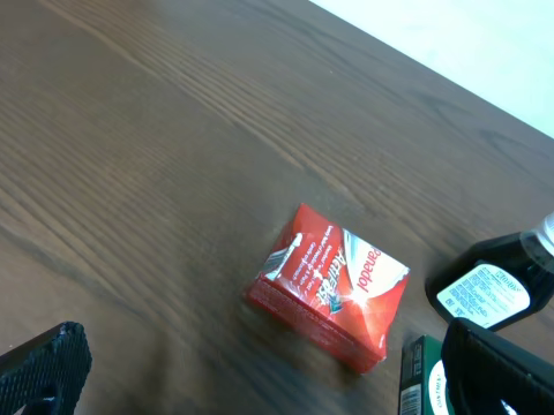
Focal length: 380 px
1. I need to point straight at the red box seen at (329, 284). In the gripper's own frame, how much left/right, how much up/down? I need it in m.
The in-plane displacement from the gripper axis to the red box seen at (329, 284) amounts to 0.044m to the right and 0.064m down.
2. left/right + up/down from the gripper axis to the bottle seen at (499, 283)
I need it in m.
To center the bottle seen at (499, 283) on the tool axis, the gripper moves 0.151m to the right and 0.070m down.
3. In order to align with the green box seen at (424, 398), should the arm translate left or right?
Easy: right.
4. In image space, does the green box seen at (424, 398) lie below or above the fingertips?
The green box seen at (424, 398) appears below the fingertips in the shot.
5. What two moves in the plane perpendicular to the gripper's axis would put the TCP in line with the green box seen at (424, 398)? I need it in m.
Move the gripper 0.092m to the right and 0.110m down.
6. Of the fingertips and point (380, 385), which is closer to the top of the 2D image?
The fingertips are closer to the top edge than point (380, 385).
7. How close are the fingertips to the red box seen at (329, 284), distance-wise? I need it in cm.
About 13.2cm straight-line.
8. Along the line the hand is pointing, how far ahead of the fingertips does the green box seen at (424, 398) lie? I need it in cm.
Roughly 6.6cm.
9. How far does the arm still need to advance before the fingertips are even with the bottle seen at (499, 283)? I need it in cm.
Looks like 11.5cm.
